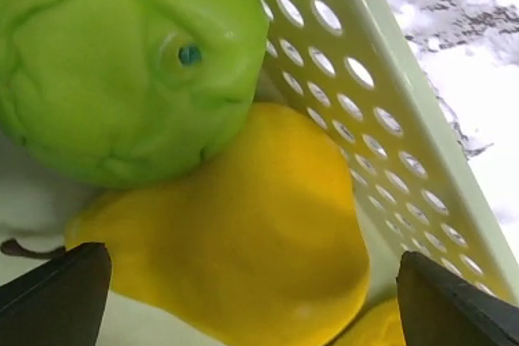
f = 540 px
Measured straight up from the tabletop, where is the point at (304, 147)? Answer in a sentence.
Its height is 4.4 cm.
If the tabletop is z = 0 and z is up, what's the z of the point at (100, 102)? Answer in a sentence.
Its height is 6.8 cm.
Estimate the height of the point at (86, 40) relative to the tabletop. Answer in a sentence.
It's 6.8 cm up.
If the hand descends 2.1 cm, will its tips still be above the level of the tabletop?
yes
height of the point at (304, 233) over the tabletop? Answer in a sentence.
It's 6.1 cm up.
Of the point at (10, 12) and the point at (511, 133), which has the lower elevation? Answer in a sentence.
It's the point at (511, 133).
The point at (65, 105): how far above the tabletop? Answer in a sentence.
Its height is 6.7 cm.
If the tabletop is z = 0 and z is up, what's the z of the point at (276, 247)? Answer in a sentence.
It's 6.2 cm up.
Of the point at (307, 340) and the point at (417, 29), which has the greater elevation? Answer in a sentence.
It's the point at (307, 340).
